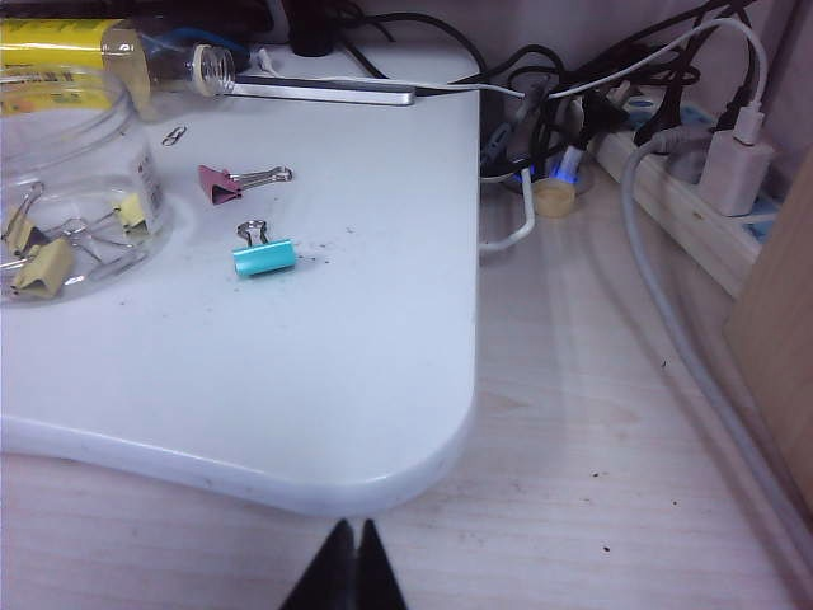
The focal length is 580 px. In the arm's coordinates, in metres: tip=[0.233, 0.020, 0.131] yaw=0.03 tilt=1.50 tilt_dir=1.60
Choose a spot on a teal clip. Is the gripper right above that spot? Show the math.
Teal clip: at (264, 258)
Spot straight below the gripper: below the picture
Gap right in the picture ≈ -0.059 m
Gap up in the picture ≈ 0.162 m
Picture right, in the arm's axes = (cos(yaw), sin(yaw)) = (cos(0.03), sin(0.03)) = (1.000, 0.030)
Picture up, in the arm's axes = (-sin(yaw), cos(yaw)) = (-0.030, 1.000)
Move = gap right × picture right + gap up × picture up = -0.059 × (1.000, 0.030) + 0.162 × (-0.030, 1.000) = (-0.064, 0.160) m
Target = tip + move = (0.233, 0.020) + (-0.064, 0.160) = (0.169, 0.180) m
Distance to move = √((-0.064)² + 0.160²) = 0.172 m
Lined up (within 0.02 m)? 0.172 ≥ 0.02, so no
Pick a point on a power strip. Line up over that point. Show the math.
Power strip: at (696, 225)
Spot straight below the gripper: below the picture
Gap right in the picture ≈ 0.181 m
Gap up in the picture ≈ 0.271 m
Picture right, in the arm's axes = (cos(yaw), sin(yaw)) = (cos(0.03), sin(0.03)) = (1.000, 0.030)
Picture up, in the arm's axes = (-sin(yaw), cos(yaw)) = (-0.030, 1.000)
Move = gap right × picture right + gap up × picture up = 0.181 × (1.000, 0.030) + 0.271 × (-0.030, 1.000) = (0.173, 0.276) m
Target = tip + move = (0.233, 0.020) + (0.173, 0.276) = (0.406, 0.296) m
Distance to move = √(0.173² + 0.276²) = 0.326 m
Lined up to begin with (within 0.02 m)? 0.326 ≥ 0.02, so no
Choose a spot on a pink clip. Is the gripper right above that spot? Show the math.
Pink clip: at (219, 184)
Spot straight below the gripper: below the picture
Gap right in the picture ≈ -0.099 m
Gap up in the picture ≈ 0.231 m
Picture right, in the arm's axes = (cos(yaw), sin(yaw)) = (cos(0.03), sin(0.03)) = (1.000, 0.030)
Picture up, in the arm's axes = (-sin(yaw), cos(yaw)) = (-0.030, 1.000)
Move = gap right × picture right + gap up × picture up = -0.099 × (1.000, 0.030) + 0.231 × (-0.030, 1.000) = (-0.106, 0.228) m
Target = tip + move = (0.233, 0.020) + (-0.106, 0.228) = (0.127, 0.248) m
Distance to move = √((-0.106)² + 0.228²) = 0.251 m
Lined up (within 0.02 m)? 0.251 ≥ 0.02, so no
